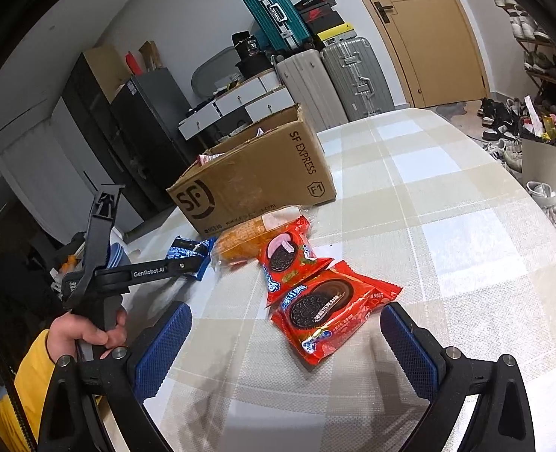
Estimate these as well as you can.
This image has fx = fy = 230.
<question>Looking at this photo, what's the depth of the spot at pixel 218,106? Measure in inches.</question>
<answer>65.8 in</answer>
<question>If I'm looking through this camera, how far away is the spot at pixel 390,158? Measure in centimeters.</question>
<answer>30.3 cm</answer>
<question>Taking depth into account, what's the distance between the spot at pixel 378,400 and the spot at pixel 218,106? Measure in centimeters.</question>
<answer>199.3 cm</answer>
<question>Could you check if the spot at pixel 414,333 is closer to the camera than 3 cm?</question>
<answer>no</answer>
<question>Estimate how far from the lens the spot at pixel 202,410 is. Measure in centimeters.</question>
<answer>14.1 cm</answer>
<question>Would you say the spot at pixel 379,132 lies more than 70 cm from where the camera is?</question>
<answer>no</answer>
